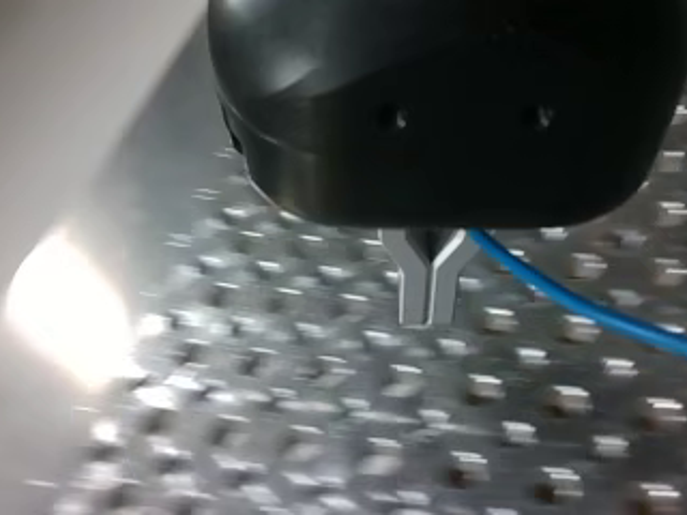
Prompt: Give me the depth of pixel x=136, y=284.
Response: About 0.205 metres.

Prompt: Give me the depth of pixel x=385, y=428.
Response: About 0.156 metres.

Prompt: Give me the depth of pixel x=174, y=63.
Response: About 0.277 metres.

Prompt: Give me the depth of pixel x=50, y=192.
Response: About 0.243 metres.

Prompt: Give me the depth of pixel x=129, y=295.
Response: About 0.203 metres.

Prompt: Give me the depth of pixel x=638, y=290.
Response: About 0.163 metres.

